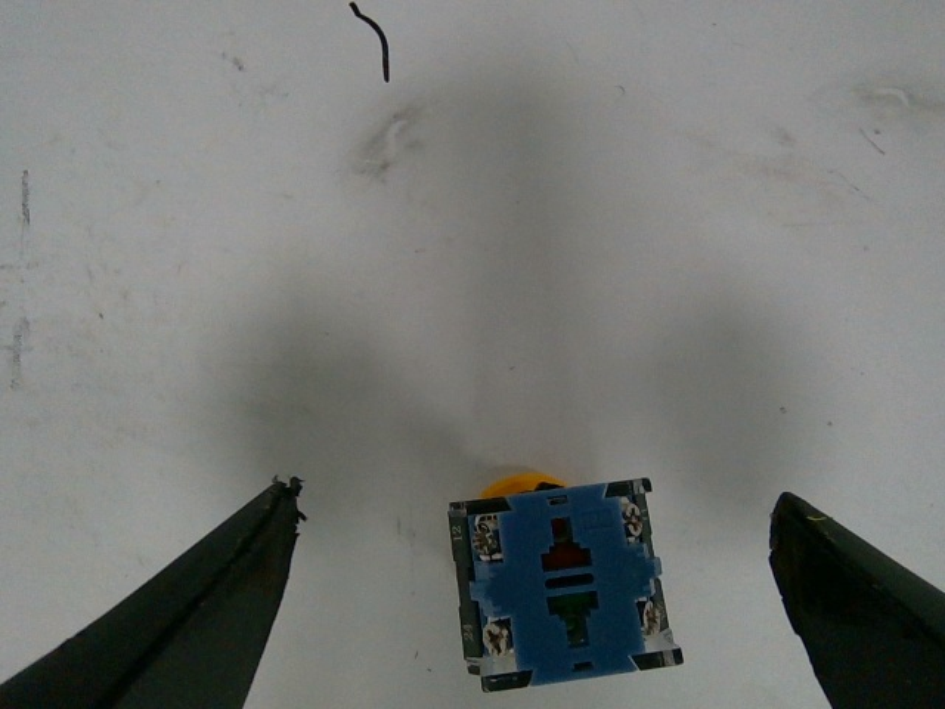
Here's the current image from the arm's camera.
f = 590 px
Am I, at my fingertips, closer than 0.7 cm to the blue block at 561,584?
No.
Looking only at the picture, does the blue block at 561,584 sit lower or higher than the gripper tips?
Lower.
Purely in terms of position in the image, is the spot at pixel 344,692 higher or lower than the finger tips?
Lower.
